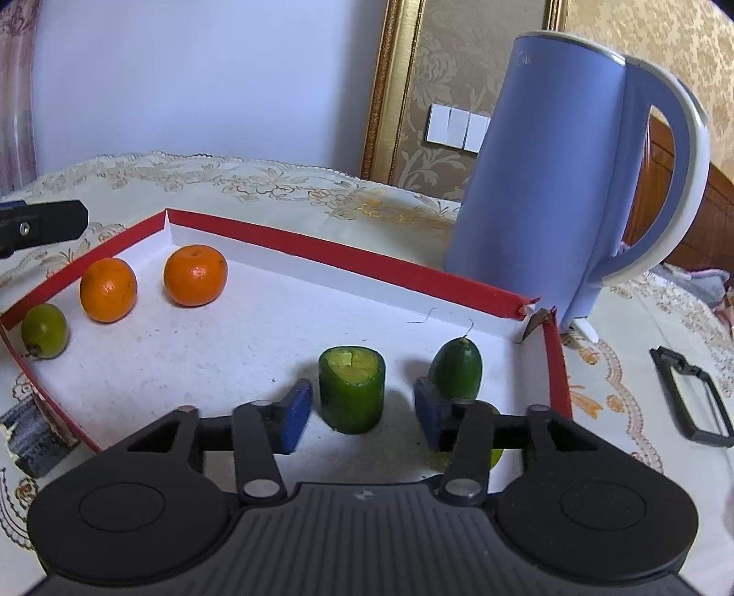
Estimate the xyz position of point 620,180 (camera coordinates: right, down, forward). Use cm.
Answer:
(18.1, -8.8, 17.9)

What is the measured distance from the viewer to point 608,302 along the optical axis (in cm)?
31.7

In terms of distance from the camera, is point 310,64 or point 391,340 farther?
point 310,64

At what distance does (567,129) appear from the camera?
18.0 cm

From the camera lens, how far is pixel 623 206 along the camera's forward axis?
18.7cm

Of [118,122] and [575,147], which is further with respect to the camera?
[118,122]

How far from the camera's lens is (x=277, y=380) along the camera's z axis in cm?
17.9

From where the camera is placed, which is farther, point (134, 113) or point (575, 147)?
point (134, 113)

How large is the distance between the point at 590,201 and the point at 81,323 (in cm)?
36.9

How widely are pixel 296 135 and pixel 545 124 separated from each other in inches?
29.10

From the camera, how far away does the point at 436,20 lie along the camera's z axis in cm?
54.3

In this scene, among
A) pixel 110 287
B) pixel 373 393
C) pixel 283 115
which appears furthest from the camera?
pixel 283 115

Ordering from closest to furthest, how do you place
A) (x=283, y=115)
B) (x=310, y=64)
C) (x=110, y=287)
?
(x=110, y=287), (x=310, y=64), (x=283, y=115)

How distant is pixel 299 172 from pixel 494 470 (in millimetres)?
501

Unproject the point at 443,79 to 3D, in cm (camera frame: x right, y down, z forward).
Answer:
(17.7, -49.8, 62.1)

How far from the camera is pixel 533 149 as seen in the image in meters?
0.201

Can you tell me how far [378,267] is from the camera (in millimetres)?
236

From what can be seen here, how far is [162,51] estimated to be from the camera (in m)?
0.625

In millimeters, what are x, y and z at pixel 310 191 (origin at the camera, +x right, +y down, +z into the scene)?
(-70, -152, 439)

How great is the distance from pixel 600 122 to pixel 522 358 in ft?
0.575

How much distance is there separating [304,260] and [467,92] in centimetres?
64.7

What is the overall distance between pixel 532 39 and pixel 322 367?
26.9 cm

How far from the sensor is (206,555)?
38mm
